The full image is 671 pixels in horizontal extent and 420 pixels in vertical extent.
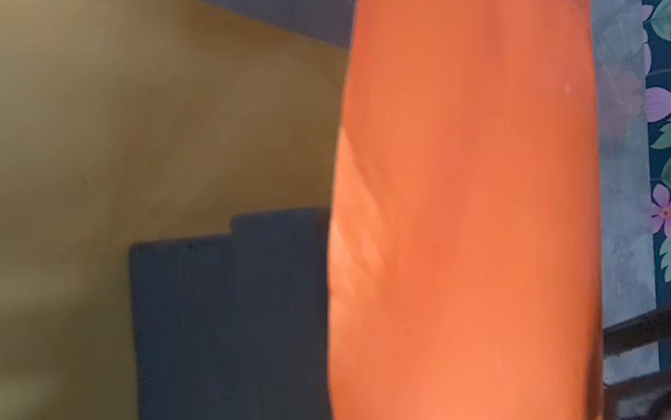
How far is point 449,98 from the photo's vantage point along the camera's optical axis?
98mm

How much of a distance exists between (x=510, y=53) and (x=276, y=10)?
8.4 centimetres

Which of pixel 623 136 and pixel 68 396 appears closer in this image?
pixel 68 396

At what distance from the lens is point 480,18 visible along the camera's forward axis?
111mm

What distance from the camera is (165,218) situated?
0.136 m

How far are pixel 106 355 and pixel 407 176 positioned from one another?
8.7cm

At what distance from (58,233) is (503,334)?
4.16 inches

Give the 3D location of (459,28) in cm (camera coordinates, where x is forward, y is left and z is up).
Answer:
(10.4, -2.5, 3.3)

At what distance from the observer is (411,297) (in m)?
0.089

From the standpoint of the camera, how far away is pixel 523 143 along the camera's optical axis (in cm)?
12.2

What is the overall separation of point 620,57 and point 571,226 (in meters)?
0.428

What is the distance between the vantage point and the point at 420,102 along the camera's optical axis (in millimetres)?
92

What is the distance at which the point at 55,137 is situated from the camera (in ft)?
0.387

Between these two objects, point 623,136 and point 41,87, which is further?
point 623,136

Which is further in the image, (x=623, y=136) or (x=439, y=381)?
(x=623, y=136)

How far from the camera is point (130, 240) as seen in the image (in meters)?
0.128

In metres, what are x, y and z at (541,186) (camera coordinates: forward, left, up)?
(0.129, -0.053, 0.005)

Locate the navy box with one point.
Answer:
(219, 355)
